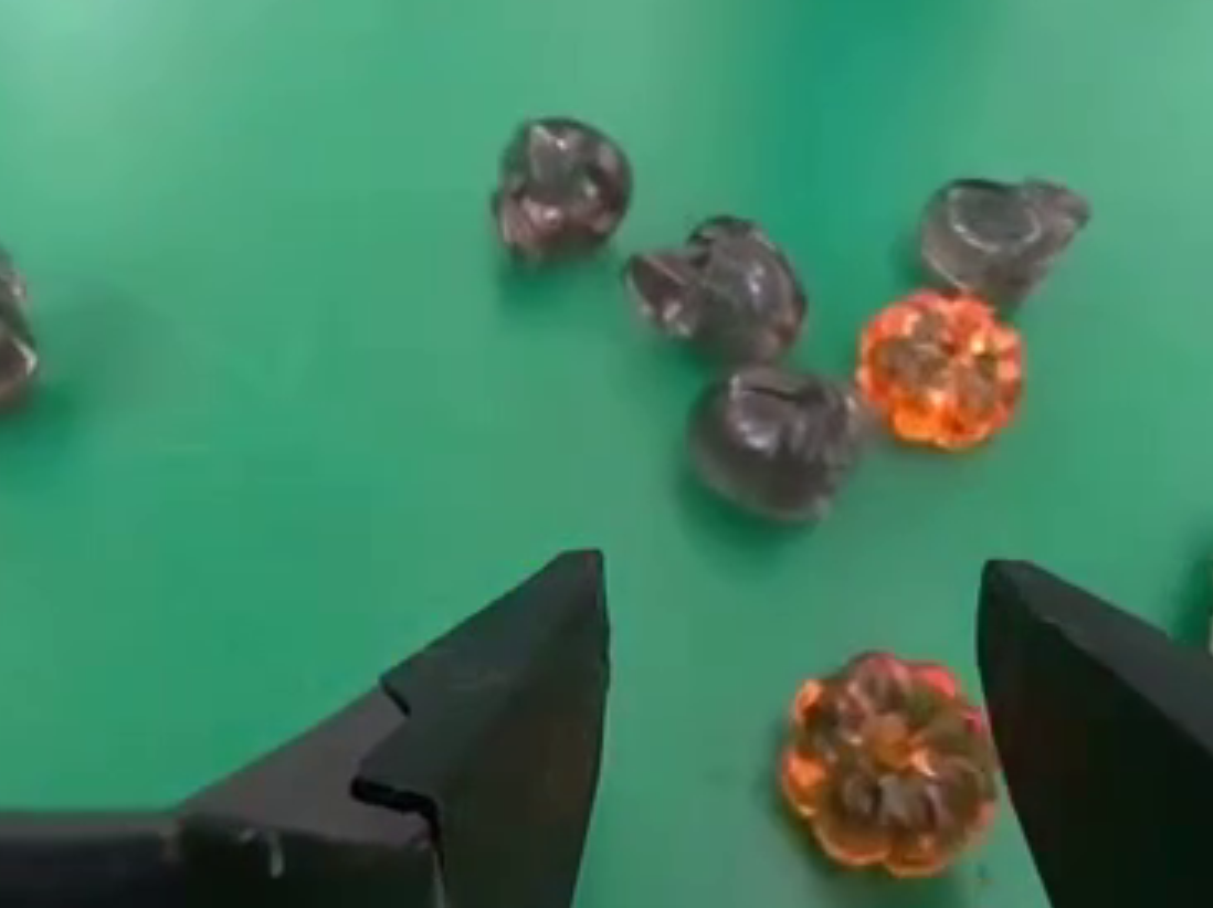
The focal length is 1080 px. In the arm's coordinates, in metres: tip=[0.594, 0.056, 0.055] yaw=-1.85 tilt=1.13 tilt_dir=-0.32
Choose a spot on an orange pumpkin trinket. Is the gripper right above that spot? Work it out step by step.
Orange pumpkin trinket: pixel (889, 763)
Where the gripper would land: (777, 703)
Error right in the image ≈ 0.010 m
Error up in the image ≈ -0.011 m
Image right, in the arm's axes = (cos(yaw), sin(yaw)) = (cos(-1.85), sin(-1.85)) = (-0.276, -0.961)
Image up, in the arm's axes = (-sin(yaw), cos(yaw)) = (0.961, -0.276)
Move = error right × image right + error up × image up = 0.010 × (-0.276, -0.961) + (-0.011) × (0.961, -0.276) = (-0.013, -0.007) m
New position = tip + move = (0.594, 0.056) + (-0.013, -0.007) = (0.581, 0.049) m
Distance to move = √((-0.013)² + (-0.007)²) = 0.015 m
Lined up (within 0.02 m)? 0.015 < 0.02, so yes
